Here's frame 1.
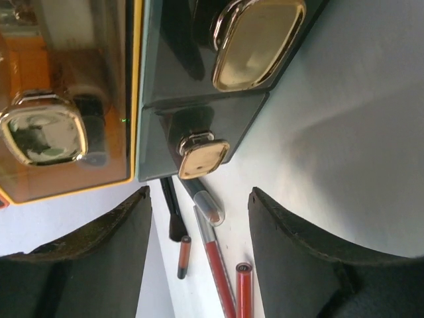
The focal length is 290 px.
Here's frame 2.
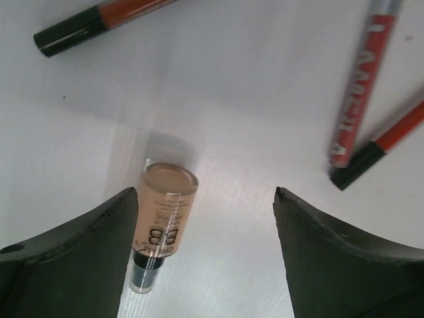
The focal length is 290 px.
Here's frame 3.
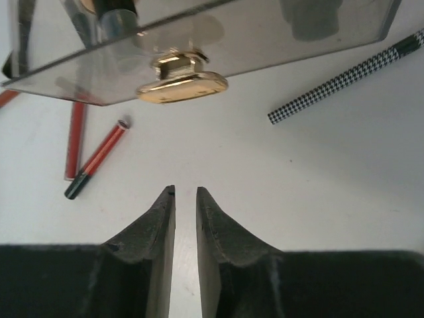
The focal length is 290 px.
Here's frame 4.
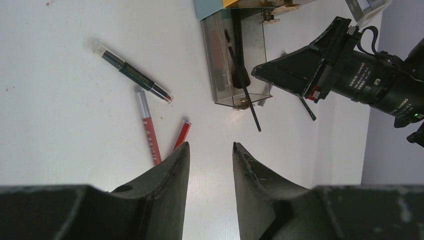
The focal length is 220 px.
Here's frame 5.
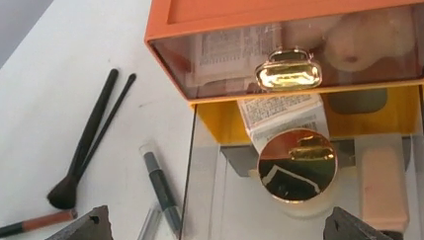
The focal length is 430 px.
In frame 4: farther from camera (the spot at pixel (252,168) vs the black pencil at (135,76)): The black pencil at (135,76)
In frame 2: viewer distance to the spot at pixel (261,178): 8.1 inches
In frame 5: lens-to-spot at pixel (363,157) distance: 11.6 inches
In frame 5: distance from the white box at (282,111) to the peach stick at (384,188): 3.4 inches
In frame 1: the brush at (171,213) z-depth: 15.9 inches
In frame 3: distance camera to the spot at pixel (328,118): 7.9 inches
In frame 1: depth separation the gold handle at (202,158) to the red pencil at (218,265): 4.4 inches
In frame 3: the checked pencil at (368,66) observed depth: 7.3 inches
